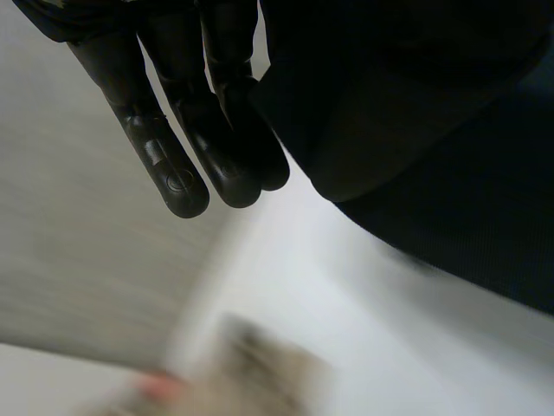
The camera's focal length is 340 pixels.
Q: Give me the range from the camera to point (81,385). Use a full sentence.
A: In this image, the depth of point (81,385) is roughly 549 mm.
Q: In this picture, how far from the camera is point (201,334)? Use a full sentence.
A: The distance from the camera to point (201,334) is 668 mm.
Q: What's farther from the viewpoint: point (48,262) or point (358,388)? Use a full sentence.
A: Comparing point (48,262) with point (358,388), the object at greater depth is point (48,262).
Q: closer one? point (48,306) / point (22,21)
Use a full sentence.
A: Out of point (48,306) and point (22,21), closest to the camera is point (22,21).
Q: For this image, determine the depth of point (21,74). Use a full sentence.
A: Along the camera's viewing axis, point (21,74) is 491 mm out.
